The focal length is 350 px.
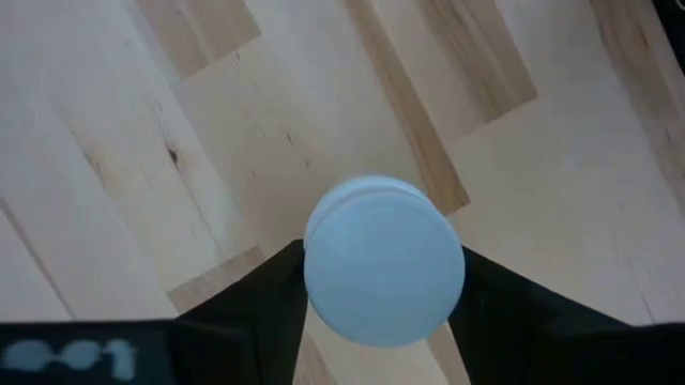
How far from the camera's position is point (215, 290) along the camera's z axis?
150mm

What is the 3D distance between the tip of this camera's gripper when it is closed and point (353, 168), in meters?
0.046

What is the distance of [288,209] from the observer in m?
0.146

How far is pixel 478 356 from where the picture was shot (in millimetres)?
79

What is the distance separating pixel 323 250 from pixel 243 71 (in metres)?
0.097

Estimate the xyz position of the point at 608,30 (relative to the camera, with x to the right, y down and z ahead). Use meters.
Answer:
(0.104, -0.066, 0.136)

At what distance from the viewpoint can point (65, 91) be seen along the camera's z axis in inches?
5.55

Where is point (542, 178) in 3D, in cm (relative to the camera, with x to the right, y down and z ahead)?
(8.2, -0.8, 14.3)

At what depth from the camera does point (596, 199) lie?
0.473 feet

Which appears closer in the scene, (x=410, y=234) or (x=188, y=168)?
(x=410, y=234)

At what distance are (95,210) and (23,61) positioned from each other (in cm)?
6.6

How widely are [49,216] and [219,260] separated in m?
0.075

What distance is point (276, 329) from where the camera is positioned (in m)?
0.072

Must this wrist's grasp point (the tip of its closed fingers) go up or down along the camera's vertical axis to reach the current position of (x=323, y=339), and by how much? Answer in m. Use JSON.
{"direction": "down", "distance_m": 0.044}

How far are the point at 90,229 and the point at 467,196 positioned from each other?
0.161m

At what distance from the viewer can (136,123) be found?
0.142 metres

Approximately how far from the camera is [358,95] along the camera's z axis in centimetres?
14.0

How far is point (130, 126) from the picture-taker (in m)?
0.142

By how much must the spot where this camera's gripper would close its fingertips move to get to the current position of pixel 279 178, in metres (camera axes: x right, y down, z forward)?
(-0.037, -0.027, 0.035)

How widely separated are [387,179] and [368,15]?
3.08 inches

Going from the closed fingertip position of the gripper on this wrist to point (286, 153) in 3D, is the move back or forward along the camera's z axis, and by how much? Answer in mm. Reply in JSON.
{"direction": "forward", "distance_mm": 33}

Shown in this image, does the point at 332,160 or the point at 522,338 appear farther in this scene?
the point at 332,160

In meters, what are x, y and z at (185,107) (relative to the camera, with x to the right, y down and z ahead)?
(-0.065, -0.036, 0.141)

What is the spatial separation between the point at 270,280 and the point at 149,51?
11.7 cm
